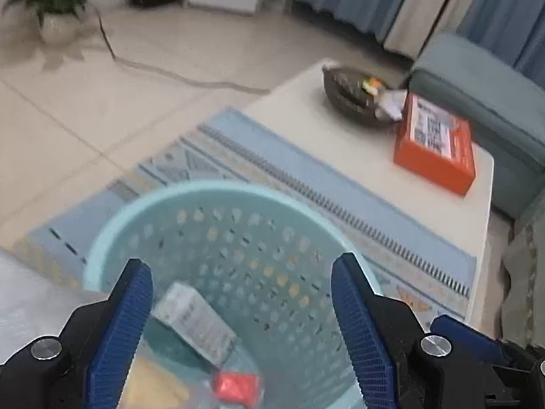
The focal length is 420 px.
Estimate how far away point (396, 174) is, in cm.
98.9
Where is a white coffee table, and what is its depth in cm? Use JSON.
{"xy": [380, 155], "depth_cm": 103.1}
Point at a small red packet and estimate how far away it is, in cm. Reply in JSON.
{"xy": [238, 388], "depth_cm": 47.8}
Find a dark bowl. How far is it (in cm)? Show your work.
Location: (356, 90)
Opposite edges: (322, 77), (401, 117)
Apparent size = sqrt((401 - 322)**2 + (117 - 77)**2) = 89 px
True size ~ 24.8 cm
Distance = focal length * true size / apparent size = 420 * 24.8 / 89 = 117.0 cm
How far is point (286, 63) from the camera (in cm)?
224.6
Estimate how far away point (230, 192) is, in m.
0.43
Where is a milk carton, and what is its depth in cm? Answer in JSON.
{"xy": [194, 320], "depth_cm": 45.2}
